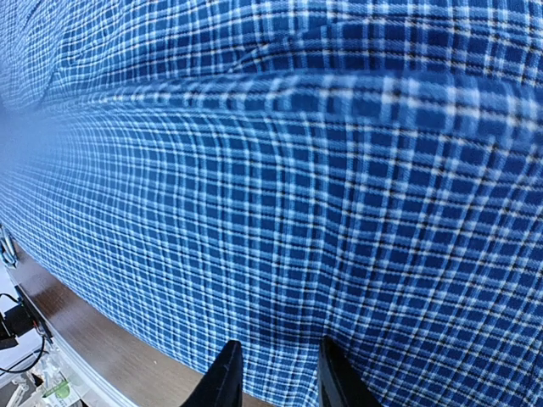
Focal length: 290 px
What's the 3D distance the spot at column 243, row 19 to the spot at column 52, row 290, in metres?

~0.353m.

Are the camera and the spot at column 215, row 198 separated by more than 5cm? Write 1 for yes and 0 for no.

1

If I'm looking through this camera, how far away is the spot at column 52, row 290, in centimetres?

~25.7cm.

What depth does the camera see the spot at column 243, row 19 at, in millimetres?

~70mm.

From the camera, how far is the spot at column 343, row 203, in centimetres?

~8.1cm.

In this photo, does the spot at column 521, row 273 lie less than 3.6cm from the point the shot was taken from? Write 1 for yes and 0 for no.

0

